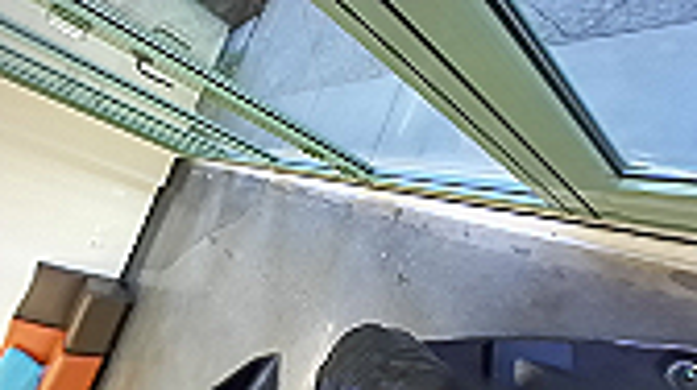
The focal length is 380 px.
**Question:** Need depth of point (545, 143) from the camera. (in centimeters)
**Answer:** about 73.5 centimeters

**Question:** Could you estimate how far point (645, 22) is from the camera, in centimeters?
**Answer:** about 112.1 centimeters

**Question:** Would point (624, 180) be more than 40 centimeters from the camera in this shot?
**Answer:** yes

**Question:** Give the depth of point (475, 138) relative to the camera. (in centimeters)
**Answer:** about 78.2 centimeters

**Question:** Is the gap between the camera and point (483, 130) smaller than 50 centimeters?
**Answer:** no

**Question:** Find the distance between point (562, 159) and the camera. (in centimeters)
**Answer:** about 77.8 centimeters

